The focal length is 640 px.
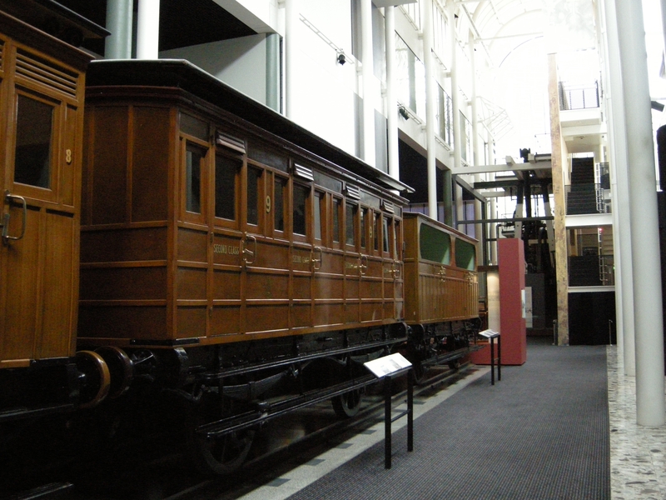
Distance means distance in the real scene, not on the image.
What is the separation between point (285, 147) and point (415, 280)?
5.56 meters

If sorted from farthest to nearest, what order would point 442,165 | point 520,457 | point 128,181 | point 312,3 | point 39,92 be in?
point 442,165
point 312,3
point 520,457
point 128,181
point 39,92

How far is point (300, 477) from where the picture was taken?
608 centimetres

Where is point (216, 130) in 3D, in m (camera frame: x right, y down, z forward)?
(-1.06, -1.08, 5.80)

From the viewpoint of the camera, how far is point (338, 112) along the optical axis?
14.4 metres

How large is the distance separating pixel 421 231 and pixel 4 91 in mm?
9369

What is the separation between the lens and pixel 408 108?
67.5 feet

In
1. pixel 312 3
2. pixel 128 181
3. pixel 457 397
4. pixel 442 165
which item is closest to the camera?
pixel 128 181

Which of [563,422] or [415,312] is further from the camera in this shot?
[415,312]

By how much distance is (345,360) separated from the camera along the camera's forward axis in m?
8.50

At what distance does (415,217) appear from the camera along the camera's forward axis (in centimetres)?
1217

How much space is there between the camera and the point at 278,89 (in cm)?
1167

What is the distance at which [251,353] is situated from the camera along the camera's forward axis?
6.28 metres

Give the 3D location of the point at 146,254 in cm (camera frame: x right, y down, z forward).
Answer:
(-153, 4, 528)

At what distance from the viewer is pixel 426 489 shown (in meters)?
5.62

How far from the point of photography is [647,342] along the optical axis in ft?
23.3

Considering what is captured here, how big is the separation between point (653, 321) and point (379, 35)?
13.4 meters

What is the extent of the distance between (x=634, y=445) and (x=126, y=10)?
766 centimetres

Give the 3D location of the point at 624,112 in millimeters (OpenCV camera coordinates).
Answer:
(3300, -1549, 7266)

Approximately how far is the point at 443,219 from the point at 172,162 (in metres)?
24.7

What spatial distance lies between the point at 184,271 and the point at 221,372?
38.8 inches

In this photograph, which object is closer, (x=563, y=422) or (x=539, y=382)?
(x=563, y=422)

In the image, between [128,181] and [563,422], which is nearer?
[128,181]
